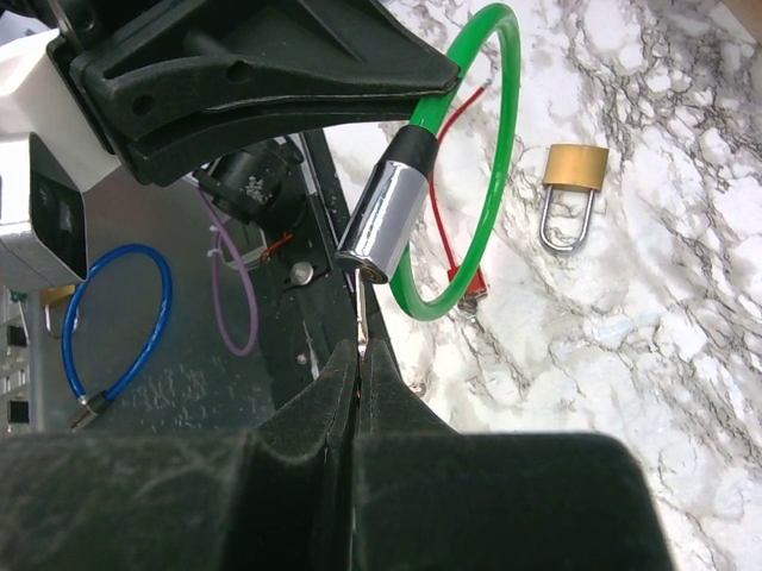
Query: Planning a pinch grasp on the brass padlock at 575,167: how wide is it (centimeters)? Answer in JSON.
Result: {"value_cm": 4.7}
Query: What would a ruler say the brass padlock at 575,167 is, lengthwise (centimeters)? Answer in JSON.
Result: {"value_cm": 11.1}
